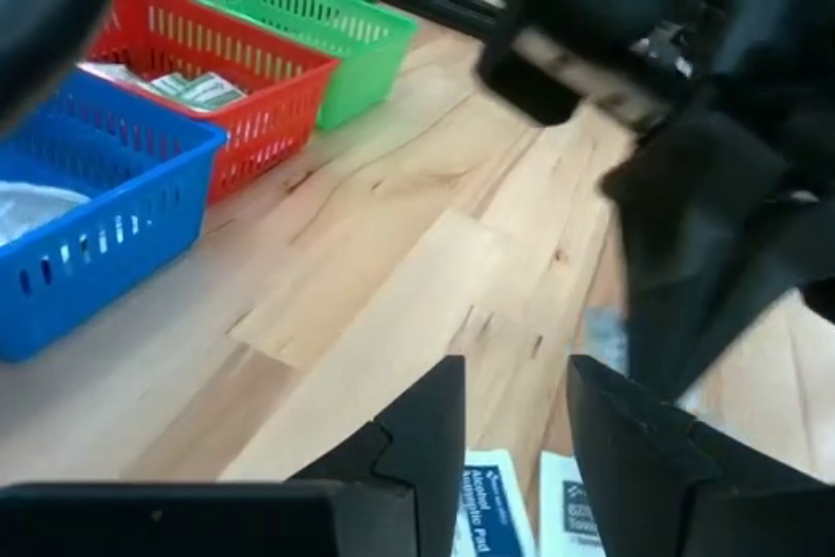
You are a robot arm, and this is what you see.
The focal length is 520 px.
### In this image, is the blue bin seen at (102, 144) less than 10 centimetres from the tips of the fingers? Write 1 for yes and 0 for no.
0

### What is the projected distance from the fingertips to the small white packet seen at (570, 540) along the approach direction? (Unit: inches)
1.8 inches

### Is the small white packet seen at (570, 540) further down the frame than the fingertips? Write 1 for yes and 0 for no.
1

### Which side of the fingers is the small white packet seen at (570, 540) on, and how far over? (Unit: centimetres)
2.5 centimetres right

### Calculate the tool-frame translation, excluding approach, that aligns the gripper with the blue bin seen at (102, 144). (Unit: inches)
7.1 inches left; 1.5 inches up

